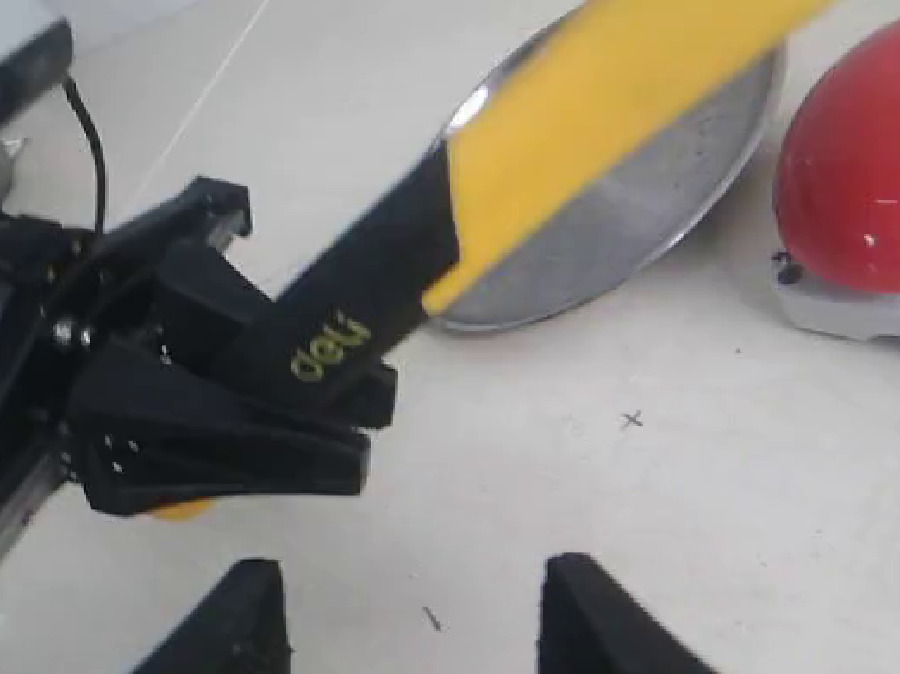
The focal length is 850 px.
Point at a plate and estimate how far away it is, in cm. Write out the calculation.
Location: (668, 199)
Edge pixels: (479, 331), (774, 109)
Size in pixels = sqrt((774 - 479)^2 + (331 - 109)^2) = 369 px
Actual size: about 14.3 cm
Distance = focal length * actual size / size in pixels = 850 * 14.3 / 369 = 32.9 cm
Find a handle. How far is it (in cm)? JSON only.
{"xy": [599, 95], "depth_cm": 14.4}
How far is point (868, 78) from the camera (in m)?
0.234
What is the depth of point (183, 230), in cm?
26.6
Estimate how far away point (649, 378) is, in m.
0.314
